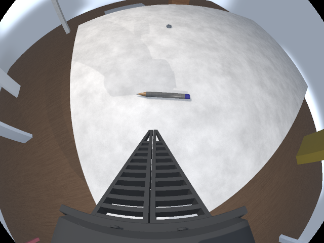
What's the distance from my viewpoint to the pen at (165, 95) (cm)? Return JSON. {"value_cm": 22.5}
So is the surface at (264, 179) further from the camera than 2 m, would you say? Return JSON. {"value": false}
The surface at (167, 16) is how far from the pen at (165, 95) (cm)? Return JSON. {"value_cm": 42.6}
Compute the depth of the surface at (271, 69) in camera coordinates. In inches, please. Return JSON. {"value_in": 12.9}
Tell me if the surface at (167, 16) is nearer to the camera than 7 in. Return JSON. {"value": false}
